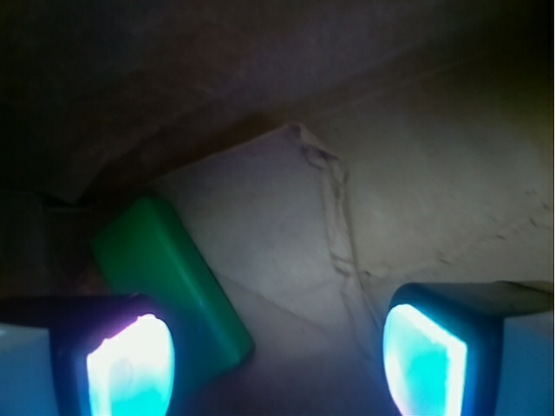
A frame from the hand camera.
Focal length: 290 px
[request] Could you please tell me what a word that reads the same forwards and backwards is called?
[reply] A word that reads the same forwards and backwards is called a palindrome.
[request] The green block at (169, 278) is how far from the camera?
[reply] That's 111 mm.
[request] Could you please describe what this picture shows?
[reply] In a dimly lit scene, a green block lies on a creased, brownish-grey surface, with two brightly glowing gripper fingers at the lower left and right.
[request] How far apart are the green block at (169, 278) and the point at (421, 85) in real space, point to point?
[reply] Estimated: 126 mm.
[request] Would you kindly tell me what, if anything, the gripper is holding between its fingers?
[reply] The gripper doesn't appear to be holding anything between its fingers.
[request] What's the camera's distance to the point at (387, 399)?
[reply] About 103 mm.
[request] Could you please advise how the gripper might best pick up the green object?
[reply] Grip it gently across its narrower sides.
